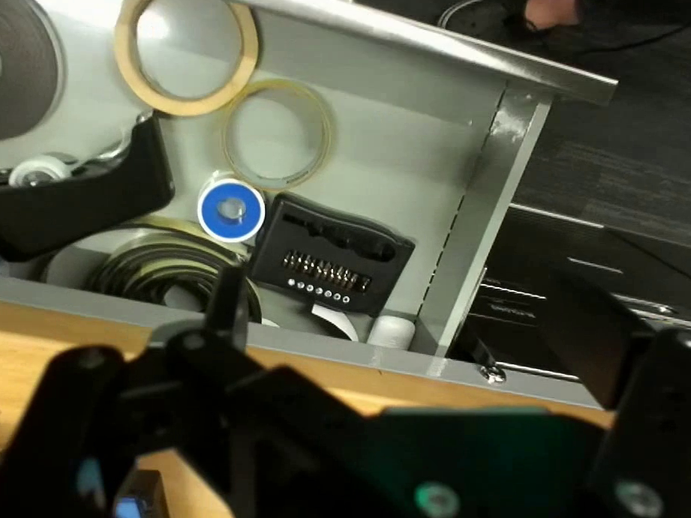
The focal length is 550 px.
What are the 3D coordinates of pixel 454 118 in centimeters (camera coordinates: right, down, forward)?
(9.6, -12.5, 50.0)

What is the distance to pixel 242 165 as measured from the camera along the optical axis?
0.483 meters

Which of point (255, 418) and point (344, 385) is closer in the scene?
point (255, 418)

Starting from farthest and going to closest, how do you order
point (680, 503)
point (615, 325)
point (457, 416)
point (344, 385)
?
point (344, 385)
point (615, 325)
point (457, 416)
point (680, 503)

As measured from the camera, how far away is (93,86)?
1.425 ft

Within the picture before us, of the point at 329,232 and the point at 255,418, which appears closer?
the point at 255,418

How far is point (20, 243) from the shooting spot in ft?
1.431

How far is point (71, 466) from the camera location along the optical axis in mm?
76

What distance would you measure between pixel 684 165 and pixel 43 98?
5.485 ft

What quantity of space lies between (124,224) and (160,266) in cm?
4.8

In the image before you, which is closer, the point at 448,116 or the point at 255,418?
the point at 255,418

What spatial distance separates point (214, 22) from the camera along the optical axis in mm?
429

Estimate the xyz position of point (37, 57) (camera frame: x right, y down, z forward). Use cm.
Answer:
(-24.1, -15.8, 41.4)

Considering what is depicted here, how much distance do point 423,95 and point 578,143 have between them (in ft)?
3.870

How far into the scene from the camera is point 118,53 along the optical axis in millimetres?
419

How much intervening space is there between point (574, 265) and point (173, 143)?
52.52 inches

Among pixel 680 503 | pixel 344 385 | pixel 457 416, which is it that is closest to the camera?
pixel 680 503

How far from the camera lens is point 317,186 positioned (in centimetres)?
50.0

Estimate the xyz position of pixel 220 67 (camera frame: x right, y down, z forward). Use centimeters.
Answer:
(-10.3, -15.7, 44.3)

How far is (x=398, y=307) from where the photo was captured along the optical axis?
55.9 cm

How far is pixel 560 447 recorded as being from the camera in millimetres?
90

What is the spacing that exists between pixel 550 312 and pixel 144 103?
0.388 metres

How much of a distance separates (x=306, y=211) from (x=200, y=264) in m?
0.108
